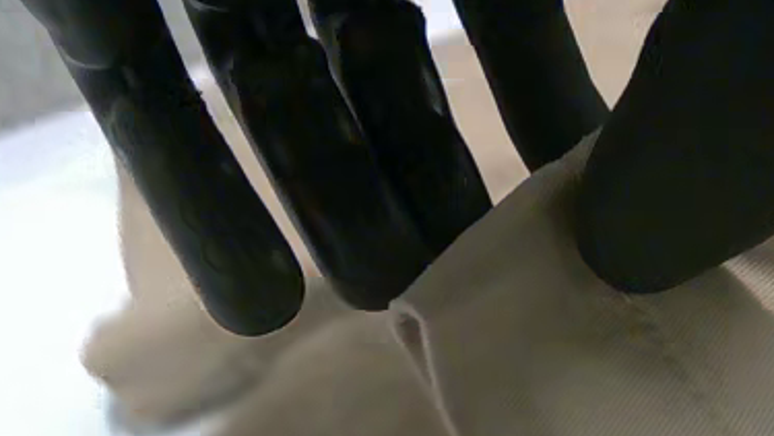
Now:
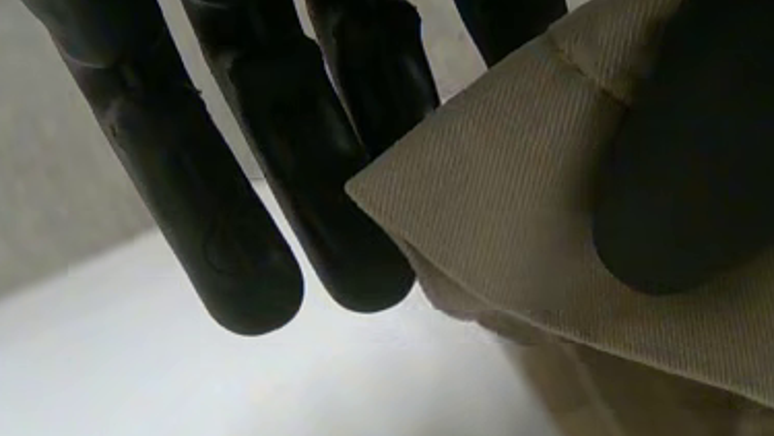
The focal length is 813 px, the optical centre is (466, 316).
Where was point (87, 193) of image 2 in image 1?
out of view
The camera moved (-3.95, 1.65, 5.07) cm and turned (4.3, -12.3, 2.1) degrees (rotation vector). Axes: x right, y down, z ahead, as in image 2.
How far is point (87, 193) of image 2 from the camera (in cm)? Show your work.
Same point in image 1: out of view, so can't triangulate
Depth by eye ≈ 58.5 cm
